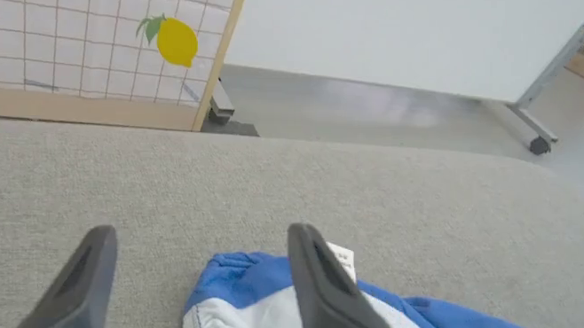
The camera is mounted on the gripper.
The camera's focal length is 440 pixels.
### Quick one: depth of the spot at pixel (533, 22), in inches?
Roughly 54.3 in.

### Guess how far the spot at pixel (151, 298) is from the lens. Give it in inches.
It's about 8.1 in away.

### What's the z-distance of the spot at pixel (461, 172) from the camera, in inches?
19.0 in, roughly.

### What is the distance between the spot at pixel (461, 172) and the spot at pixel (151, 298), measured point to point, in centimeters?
approx 36.6 cm

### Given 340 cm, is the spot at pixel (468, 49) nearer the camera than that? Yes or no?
yes

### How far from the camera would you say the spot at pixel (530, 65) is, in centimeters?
It's roughly 150.6 cm from the lens.

